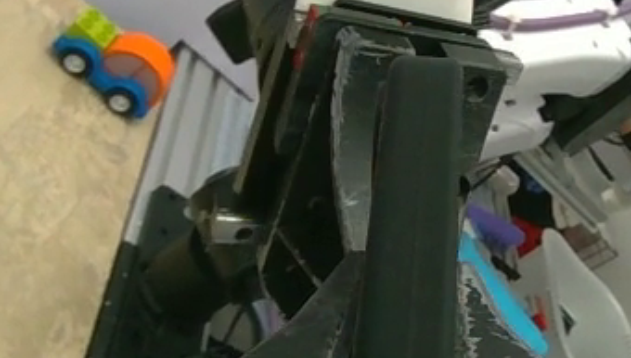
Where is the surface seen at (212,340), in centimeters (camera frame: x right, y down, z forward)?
(-7.8, 12.6, 65.8)

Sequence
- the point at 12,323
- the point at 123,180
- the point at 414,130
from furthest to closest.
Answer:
the point at 123,180 → the point at 12,323 → the point at 414,130

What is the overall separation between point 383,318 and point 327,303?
0.019 meters

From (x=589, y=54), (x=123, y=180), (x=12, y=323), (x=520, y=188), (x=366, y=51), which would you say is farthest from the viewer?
(x=520, y=188)

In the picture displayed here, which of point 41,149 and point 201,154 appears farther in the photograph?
point 201,154

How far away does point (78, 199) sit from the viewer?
0.648 meters

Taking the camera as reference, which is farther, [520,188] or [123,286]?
[520,188]

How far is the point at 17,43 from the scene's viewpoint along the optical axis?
2.260 ft

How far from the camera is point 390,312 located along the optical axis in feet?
0.323

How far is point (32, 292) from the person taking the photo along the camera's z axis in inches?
22.60

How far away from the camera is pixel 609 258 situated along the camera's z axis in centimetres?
287.5

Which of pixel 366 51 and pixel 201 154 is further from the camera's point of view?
pixel 201 154

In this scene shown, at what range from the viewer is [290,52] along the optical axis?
0.245m

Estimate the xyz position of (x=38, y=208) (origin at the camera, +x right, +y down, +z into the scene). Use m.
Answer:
(-0.195, 0.020, 0.614)

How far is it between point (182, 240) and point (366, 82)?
0.403 m

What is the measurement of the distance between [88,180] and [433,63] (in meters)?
0.578

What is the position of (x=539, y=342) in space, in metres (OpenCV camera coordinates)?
(0.298, 0.218, 1.039)

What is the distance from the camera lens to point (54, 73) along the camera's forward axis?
70.1cm

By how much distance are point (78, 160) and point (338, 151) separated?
0.474 m

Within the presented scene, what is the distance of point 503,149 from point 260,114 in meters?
0.348

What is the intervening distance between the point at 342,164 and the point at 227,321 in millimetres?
466

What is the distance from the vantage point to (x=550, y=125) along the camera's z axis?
56.2 cm

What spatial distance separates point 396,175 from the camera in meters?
0.110
